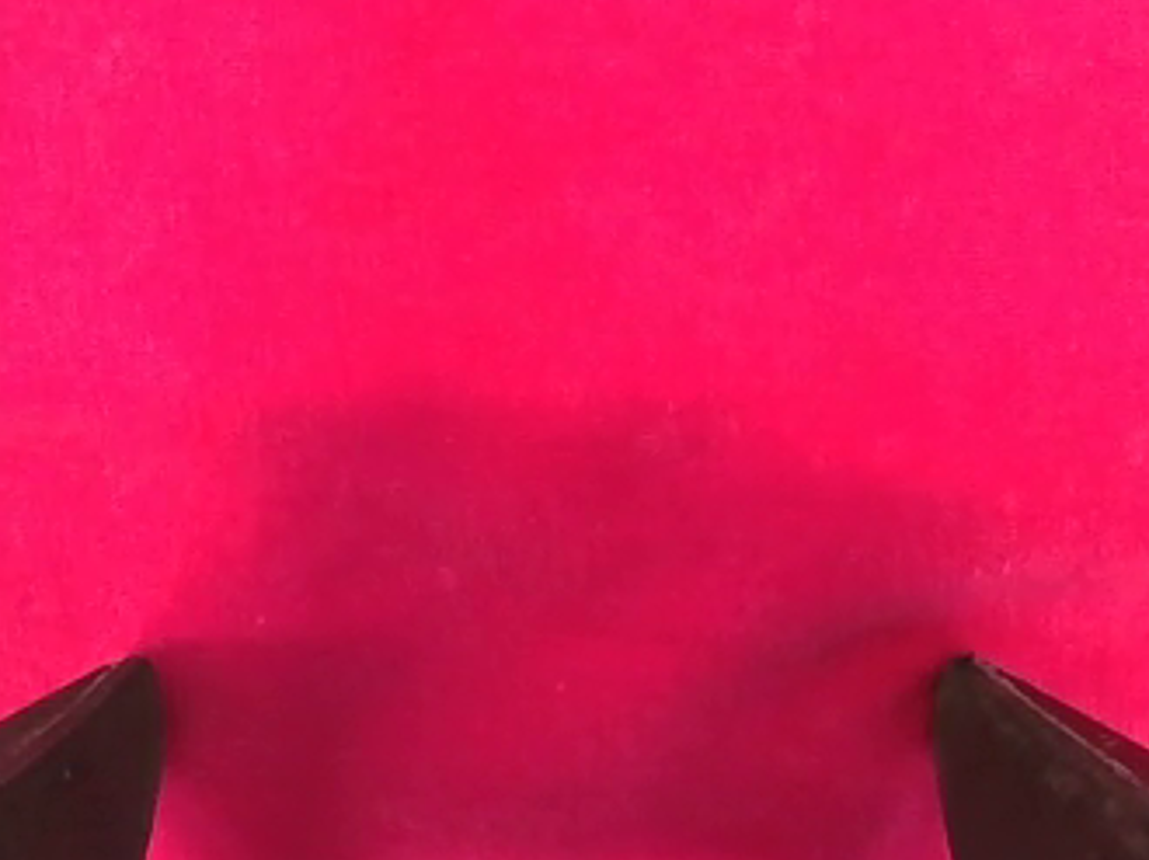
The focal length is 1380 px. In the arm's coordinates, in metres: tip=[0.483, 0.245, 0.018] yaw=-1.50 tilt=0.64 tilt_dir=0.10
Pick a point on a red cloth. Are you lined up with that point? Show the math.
Red cloth: pixel (530, 200)
Spot straight below the gripper: (544, 697)
Offset right in the image ≈ -0.001 m
Offset up in the image ≈ 0.052 m
Image right, in the arm's axes = (cos(yaw), sin(yaw)) = (cos(-1.50), sin(-1.50)) = (0.071, -0.997)
Image up, in the arm's axes = (-sin(yaw), cos(yaw)) = (0.997, 0.071)
Move = offset right · image right + offset up · image up = -0.001 · (0.071, -0.997) + 0.052 · (0.997, 0.071) = (0.052, 0.005) m
New position = tip + move = (0.483, 0.245) + (0.052, 0.005) = (0.535, 0.250) m
Length of the move = √(0.052² + 0.005²) = 0.052 m
Lined up (within 0.02 m)? 0.052 ≥ 0.02, so no
